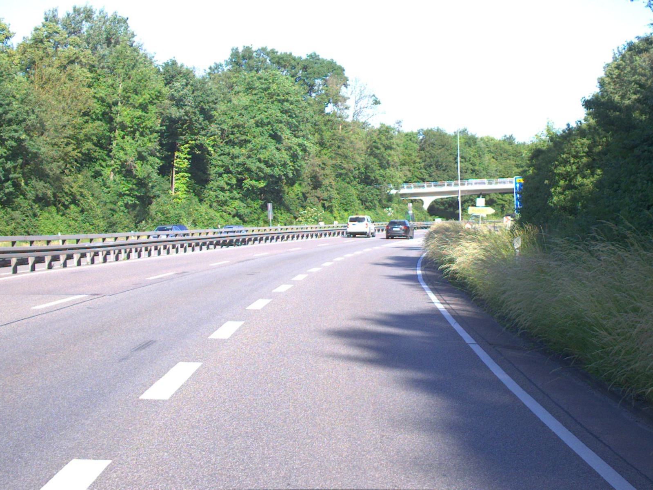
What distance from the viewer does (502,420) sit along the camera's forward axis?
35.9ft

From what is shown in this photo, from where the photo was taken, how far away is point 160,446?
9535mm

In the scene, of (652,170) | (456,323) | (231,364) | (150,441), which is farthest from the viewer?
(652,170)

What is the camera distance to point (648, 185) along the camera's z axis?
3188 centimetres

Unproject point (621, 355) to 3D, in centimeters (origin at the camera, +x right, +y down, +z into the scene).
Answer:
(263, 98, 1244)

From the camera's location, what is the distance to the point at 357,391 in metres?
12.8

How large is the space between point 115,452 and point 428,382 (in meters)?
4.93

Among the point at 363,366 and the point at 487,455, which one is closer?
the point at 487,455

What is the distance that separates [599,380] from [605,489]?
5.21 metres

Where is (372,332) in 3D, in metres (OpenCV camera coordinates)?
(0.64, 1.19, 19.22)

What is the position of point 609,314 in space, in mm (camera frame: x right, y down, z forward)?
(2409, 587, 11905)

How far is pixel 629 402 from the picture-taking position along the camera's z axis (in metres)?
11.9

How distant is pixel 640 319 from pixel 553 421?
1.04 metres

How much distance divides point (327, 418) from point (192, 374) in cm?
316

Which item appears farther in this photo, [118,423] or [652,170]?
[652,170]

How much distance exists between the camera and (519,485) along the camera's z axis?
830cm

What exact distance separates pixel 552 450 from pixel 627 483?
43.9 inches

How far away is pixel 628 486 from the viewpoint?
8.31m

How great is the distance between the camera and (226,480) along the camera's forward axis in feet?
27.5

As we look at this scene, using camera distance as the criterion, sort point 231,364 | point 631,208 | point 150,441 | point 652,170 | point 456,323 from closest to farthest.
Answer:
1. point 150,441
2. point 231,364
3. point 456,323
4. point 652,170
5. point 631,208

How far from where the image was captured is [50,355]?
15825 millimetres

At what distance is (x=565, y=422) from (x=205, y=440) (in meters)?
2.88

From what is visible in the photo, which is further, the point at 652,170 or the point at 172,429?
the point at 652,170
